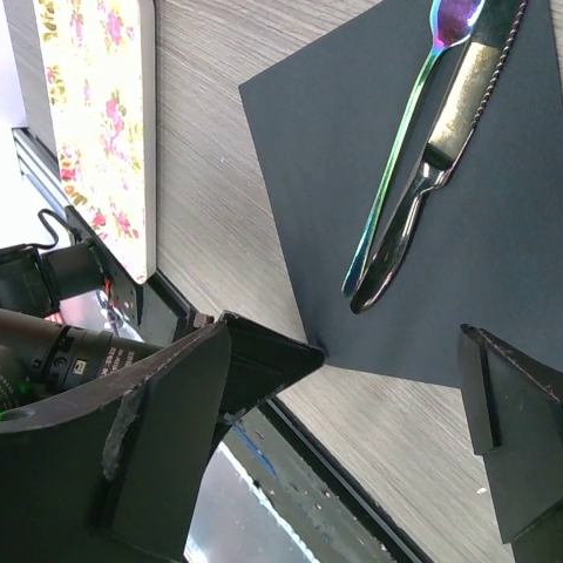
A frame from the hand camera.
How far to go forward till I'm level with the knife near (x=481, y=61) in millimeters? Just the number.
=> 109
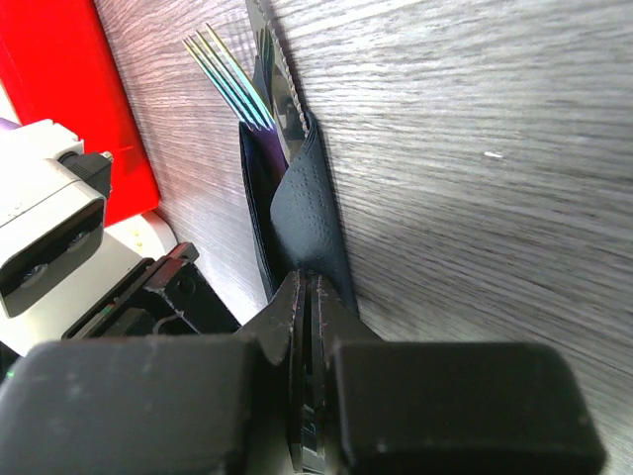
How far to go forward till I'm level with the fork in millimeters? Just the number.
=> 69
